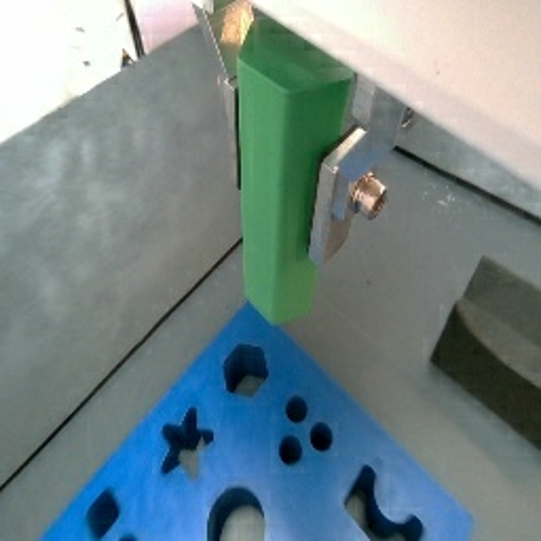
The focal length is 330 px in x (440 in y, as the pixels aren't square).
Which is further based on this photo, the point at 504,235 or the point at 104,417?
the point at 504,235

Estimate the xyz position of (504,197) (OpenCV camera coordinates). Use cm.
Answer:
(32.3, -7.6, 44.1)

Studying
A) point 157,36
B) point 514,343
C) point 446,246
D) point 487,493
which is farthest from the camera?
point 157,36

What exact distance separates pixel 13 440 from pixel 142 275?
0.172 metres

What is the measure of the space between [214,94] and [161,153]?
0.317ft

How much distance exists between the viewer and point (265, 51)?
116mm

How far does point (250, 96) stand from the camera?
0.118 m

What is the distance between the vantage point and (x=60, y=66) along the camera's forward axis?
1.603 ft

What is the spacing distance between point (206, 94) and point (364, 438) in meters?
0.357

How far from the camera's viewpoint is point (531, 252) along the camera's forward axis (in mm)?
405

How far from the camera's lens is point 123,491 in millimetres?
262

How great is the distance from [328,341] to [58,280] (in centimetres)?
29.4

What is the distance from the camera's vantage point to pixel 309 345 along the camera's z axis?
0.369 metres

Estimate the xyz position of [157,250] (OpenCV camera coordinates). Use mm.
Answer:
(-128, -20, 396)

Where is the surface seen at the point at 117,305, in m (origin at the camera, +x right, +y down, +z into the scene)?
(-0.166, 0.028, 0.372)

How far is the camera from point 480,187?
45.7 centimetres

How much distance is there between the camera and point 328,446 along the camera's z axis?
284 mm

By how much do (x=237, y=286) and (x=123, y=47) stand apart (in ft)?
1.084

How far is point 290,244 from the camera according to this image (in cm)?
15.1

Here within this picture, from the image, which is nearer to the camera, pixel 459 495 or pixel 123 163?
pixel 459 495

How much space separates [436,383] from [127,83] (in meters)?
0.422

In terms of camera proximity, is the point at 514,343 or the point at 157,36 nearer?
the point at 514,343

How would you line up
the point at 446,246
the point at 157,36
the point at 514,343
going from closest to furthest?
1. the point at 514,343
2. the point at 446,246
3. the point at 157,36
